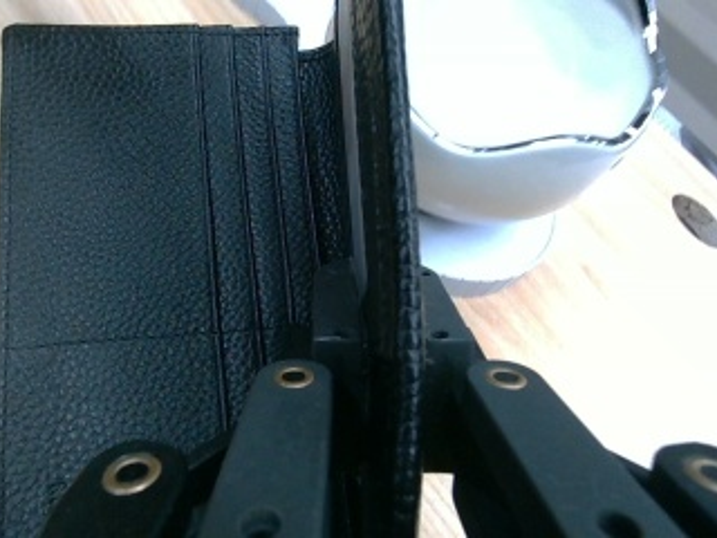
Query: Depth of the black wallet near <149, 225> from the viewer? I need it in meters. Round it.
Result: approximately 0.12 m
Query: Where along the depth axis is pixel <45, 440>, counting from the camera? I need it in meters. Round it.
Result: approximately 0.09 m
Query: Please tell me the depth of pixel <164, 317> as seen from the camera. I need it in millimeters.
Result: approximately 108 mm
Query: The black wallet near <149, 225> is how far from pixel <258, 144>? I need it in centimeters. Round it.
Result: approximately 4 cm
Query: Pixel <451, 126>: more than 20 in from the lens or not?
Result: no
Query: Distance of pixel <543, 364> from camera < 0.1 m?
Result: no
